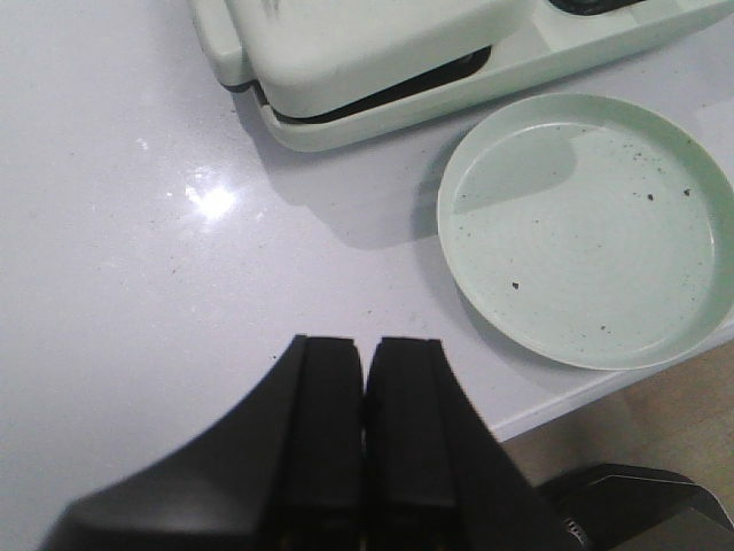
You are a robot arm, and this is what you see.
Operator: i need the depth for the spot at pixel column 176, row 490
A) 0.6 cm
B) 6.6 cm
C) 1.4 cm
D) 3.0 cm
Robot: B
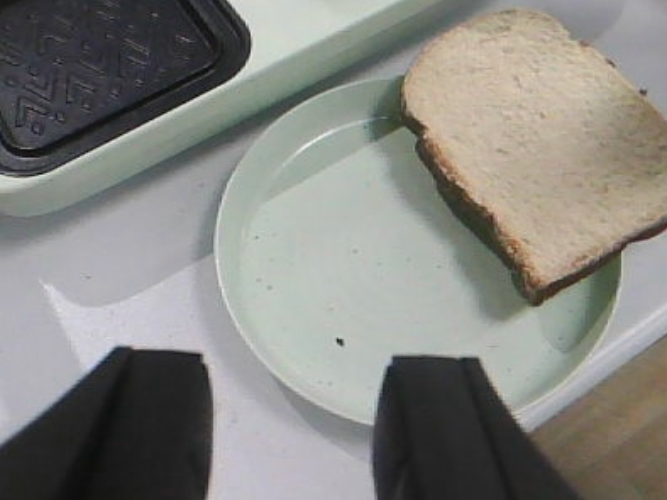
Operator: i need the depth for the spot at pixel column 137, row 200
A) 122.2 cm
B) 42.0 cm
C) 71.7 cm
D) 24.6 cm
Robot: B
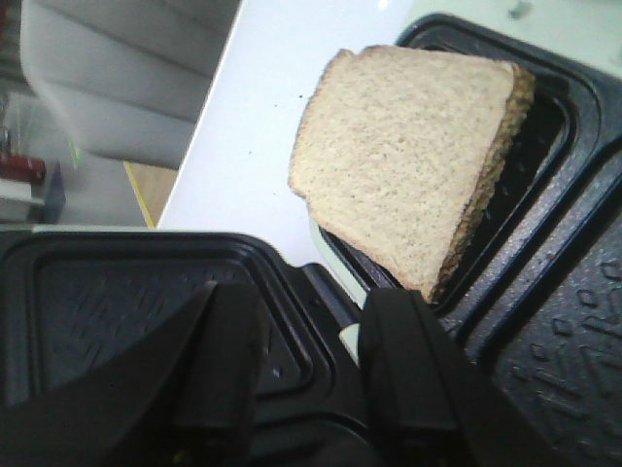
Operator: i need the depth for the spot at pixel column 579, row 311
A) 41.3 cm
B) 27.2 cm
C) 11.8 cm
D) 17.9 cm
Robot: D
